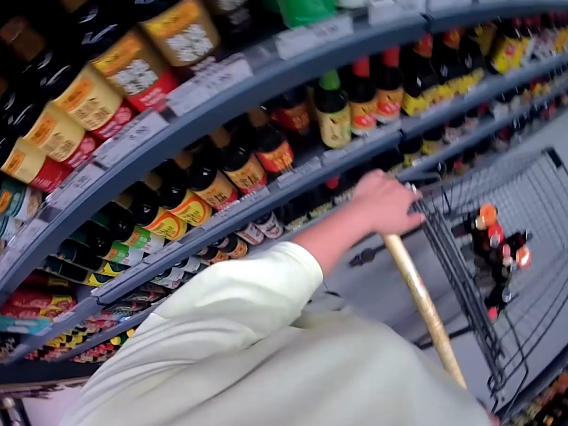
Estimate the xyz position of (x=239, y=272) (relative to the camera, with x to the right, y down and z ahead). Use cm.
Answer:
(-4.9, 6.5, 30.8)

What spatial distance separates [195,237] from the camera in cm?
63.3

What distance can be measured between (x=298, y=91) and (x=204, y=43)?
0.297m

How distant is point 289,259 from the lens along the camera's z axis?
1.102ft

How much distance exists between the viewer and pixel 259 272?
0.316 meters

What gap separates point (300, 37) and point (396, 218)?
0.281 metres

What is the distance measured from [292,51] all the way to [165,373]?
13.67 inches

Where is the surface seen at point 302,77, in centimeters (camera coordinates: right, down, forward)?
(2.4, -18.2, 35.3)

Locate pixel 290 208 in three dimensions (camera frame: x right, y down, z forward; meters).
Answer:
(0.017, -0.011, 0.798)

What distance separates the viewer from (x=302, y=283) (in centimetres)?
33.4

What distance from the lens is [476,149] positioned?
1.102 metres

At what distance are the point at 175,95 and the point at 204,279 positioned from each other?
210 millimetres

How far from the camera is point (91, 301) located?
2.135 ft

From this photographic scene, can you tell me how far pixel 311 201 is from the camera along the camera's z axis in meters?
0.797

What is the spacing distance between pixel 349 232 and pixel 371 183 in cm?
9.2

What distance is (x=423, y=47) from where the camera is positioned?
1.456 feet

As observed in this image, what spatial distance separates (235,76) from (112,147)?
173 millimetres

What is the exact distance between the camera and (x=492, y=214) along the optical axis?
771 mm
